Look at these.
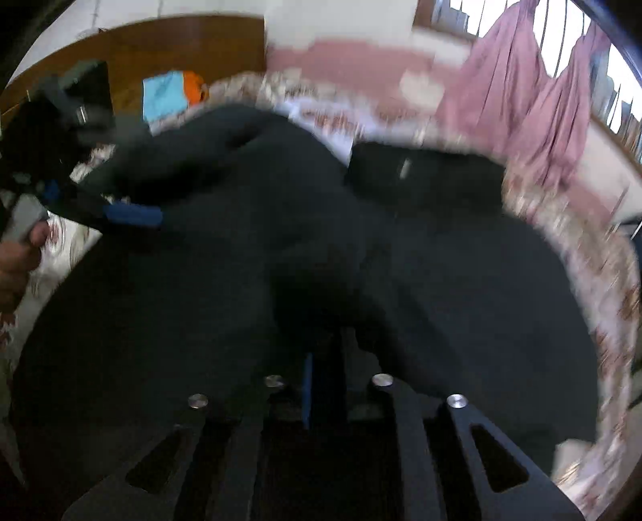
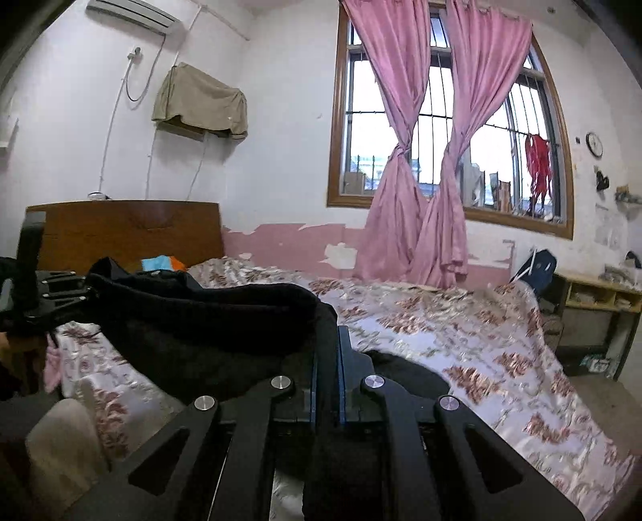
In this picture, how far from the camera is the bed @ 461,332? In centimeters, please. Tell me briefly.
80.2 cm or so.
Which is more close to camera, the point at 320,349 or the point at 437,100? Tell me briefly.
The point at 320,349, it seems.
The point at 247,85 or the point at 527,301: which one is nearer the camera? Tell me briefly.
That's the point at 527,301.
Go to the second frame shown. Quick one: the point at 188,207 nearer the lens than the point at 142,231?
No
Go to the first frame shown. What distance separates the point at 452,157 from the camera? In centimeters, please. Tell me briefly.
It's about 28.0 cm away.
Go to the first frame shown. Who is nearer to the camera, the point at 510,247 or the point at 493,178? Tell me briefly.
The point at 510,247, it seems.
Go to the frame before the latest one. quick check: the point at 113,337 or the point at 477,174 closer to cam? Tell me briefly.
The nearer one is the point at 113,337.
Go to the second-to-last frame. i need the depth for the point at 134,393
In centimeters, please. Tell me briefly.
Approximately 10.8 cm.
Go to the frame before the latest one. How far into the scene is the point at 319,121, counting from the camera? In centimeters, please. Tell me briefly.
Roughly 46.2 cm from the viewpoint.
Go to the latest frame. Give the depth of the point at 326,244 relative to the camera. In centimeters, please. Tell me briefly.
Somewhere near 161.0 cm.
